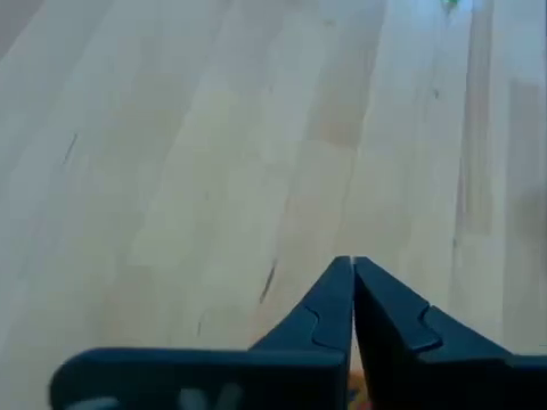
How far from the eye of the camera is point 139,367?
0.036 meters

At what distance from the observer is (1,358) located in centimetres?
23.3

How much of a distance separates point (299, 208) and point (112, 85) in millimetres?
177

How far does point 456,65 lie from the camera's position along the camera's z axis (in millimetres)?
354

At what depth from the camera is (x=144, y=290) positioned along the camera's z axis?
253mm

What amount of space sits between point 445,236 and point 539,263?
89mm

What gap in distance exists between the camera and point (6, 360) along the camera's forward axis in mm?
232

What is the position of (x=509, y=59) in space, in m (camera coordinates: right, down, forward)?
(0.249, -0.153, 0.367)

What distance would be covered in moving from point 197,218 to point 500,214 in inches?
9.99

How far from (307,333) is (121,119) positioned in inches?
10.88

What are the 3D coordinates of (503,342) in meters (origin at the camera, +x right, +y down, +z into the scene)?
(0.177, 0.106, 0.267)

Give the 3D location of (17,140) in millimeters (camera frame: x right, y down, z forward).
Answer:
(-182, -46, 279)

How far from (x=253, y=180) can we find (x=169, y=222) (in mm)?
69

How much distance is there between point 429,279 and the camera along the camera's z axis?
0.277m

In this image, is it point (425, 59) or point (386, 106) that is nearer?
point (386, 106)

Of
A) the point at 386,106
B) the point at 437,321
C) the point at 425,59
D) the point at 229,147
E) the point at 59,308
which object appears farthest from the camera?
the point at 425,59

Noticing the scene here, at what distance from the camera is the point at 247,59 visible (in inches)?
12.82

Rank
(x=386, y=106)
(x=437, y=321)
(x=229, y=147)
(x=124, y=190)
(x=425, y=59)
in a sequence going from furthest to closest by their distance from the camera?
(x=425, y=59) > (x=386, y=106) > (x=229, y=147) > (x=124, y=190) > (x=437, y=321)

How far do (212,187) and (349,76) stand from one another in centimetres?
16.2

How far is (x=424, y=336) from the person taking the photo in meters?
0.059

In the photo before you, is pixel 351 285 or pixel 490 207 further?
pixel 490 207

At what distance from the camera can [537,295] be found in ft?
0.926

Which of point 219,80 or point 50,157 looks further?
point 219,80
